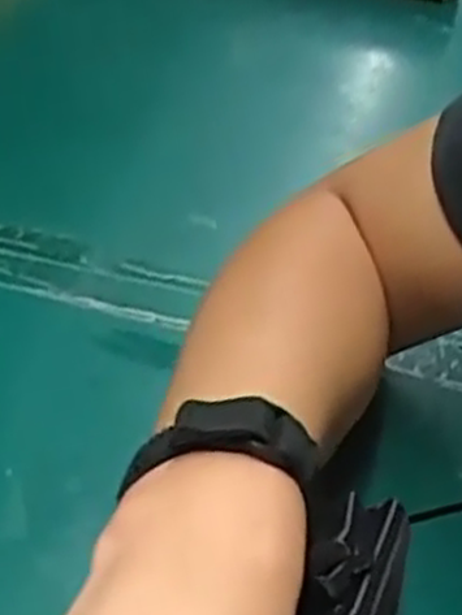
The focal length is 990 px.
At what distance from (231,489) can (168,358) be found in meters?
0.217

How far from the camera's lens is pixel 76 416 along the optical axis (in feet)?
1.509

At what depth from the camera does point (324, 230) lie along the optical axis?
41.6cm

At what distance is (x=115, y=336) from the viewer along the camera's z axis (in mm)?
503

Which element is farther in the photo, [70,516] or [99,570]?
[70,516]

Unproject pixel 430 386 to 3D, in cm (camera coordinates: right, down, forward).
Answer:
(10.0, 4.0, 49.7)

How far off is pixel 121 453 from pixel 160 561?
0.186 meters

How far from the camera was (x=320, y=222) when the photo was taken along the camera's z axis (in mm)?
422

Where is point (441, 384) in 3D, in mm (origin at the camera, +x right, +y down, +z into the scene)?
(106, 39, 498)

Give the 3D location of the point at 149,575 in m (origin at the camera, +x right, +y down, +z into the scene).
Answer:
(-0.022, 0.071, 0.257)

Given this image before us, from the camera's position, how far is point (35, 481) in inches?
16.82

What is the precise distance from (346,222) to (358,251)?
21 mm

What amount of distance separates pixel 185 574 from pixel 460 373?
0.932ft

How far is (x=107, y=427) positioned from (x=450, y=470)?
0.160 meters

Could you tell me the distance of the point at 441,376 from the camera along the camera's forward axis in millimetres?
503

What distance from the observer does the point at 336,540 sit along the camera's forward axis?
0.971 ft

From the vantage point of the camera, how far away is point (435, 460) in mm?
456

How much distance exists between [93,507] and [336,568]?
161 mm

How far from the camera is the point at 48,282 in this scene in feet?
1.737
